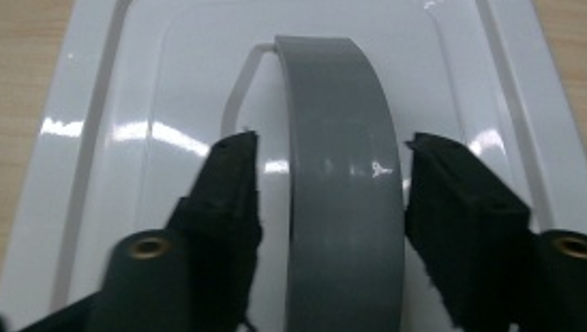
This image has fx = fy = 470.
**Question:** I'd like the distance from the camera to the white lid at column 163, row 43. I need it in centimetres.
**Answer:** 17 cm, roughly.

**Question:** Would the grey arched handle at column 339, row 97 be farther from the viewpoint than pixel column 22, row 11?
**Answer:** No.

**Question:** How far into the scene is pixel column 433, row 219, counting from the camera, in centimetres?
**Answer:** 9 cm, roughly.

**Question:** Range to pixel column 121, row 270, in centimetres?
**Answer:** It's about 6 cm away.

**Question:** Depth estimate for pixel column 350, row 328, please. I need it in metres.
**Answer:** It's about 0.10 m away.

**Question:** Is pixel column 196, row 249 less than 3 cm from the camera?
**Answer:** No.

